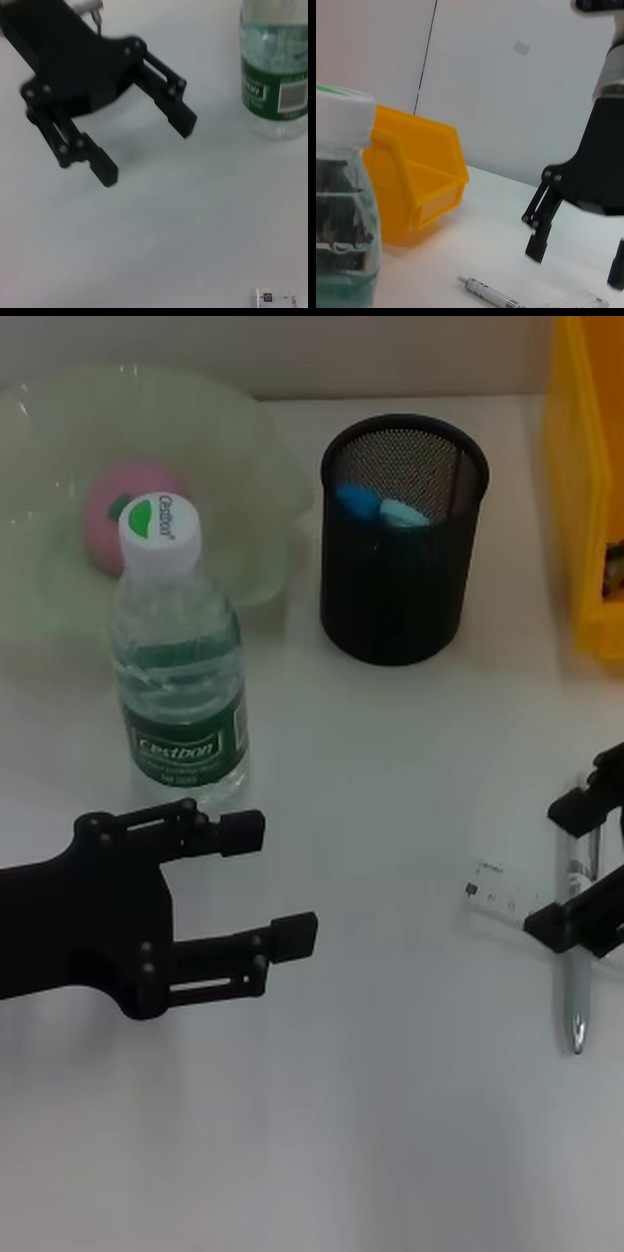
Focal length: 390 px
> What is the Euclidean distance between the point at (334, 240) and the pen at (487, 295), in millimeters?
Straight line: 236 mm.
> I'd like to know the distance between the point at (432, 270) and the point at (385, 210). Report lengths in millimeters.
approx 77 mm
> In terms of distance to the camera, which is greater: the point at (432, 270) or the point at (486, 59)?
The farther one is the point at (486, 59).
> How much distance separates the camera from the pen at (487, 295), in millimeters?
About 357 mm.
> Give me the range from the camera to the point at (385, 210). Report lengths in millimeters.
403 mm from the camera.
> Looking at this photo, what's the depth of the point at (436, 261), in millimeters?
Maybe 409 mm.
> Find the real distance, not the image one, between the point at (436, 261) and the point at (486, 59). Report lengths in millimeters.
About 513 mm, straight-line.
> Between the point at (334, 240) and the point at (553, 34), which is nearer the lens?
The point at (334, 240) is nearer the lens.
